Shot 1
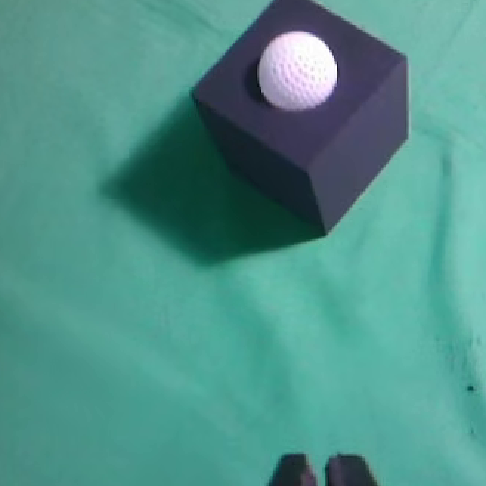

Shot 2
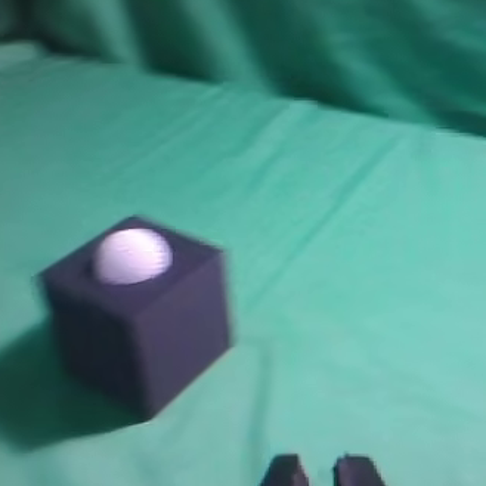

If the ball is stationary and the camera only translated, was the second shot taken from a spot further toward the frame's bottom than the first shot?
no

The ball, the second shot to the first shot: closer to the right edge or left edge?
right edge

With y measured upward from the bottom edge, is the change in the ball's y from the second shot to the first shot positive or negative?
positive

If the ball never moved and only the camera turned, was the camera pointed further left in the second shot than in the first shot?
no

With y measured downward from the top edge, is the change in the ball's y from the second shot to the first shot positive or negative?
negative

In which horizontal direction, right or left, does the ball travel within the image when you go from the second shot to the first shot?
right

